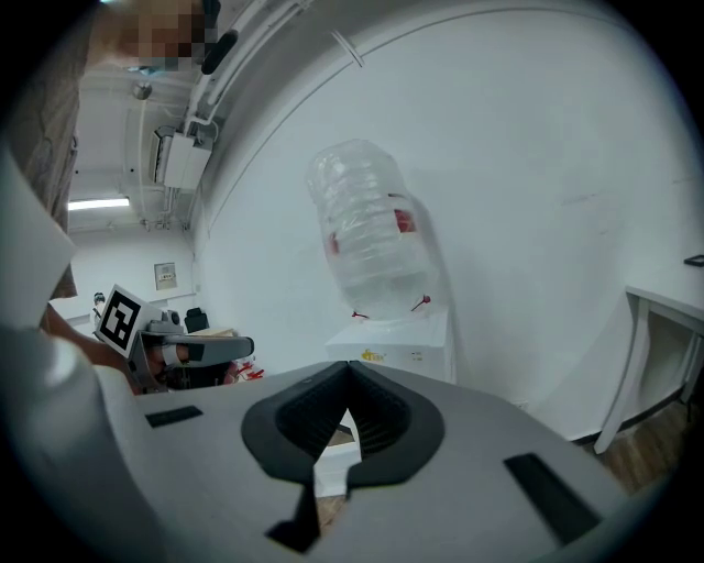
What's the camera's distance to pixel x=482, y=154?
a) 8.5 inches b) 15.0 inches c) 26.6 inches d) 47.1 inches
b)

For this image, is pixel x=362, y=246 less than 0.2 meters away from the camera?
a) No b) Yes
a)

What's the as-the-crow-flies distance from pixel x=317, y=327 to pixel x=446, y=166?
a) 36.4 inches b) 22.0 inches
a)

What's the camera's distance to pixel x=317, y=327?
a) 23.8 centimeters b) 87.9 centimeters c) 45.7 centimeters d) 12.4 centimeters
b)

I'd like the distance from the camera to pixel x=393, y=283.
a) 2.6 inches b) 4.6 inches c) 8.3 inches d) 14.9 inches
d)

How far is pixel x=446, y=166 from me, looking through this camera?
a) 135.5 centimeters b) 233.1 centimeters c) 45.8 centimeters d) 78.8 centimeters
c)

